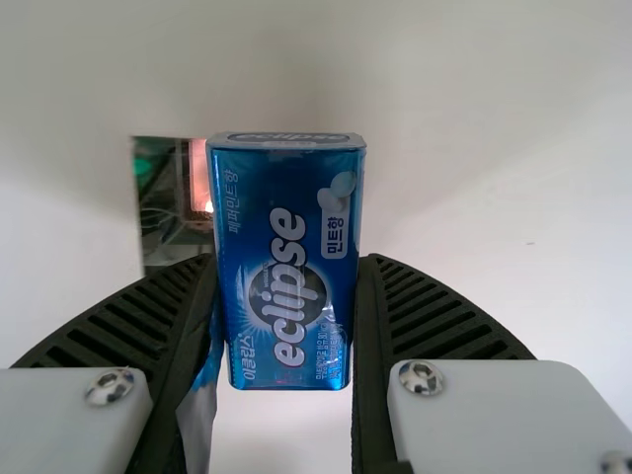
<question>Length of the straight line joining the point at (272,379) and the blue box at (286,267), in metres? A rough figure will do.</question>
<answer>around 0.04 metres</answer>
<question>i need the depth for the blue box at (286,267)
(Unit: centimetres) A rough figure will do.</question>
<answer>around 10 centimetres</answer>
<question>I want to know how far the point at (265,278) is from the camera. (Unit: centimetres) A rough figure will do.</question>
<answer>around 11 centimetres</answer>
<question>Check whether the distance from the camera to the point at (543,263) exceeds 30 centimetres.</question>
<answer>no</answer>
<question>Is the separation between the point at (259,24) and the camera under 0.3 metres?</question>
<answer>yes</answer>
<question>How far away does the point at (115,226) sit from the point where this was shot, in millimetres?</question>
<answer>around 142 millimetres</answer>
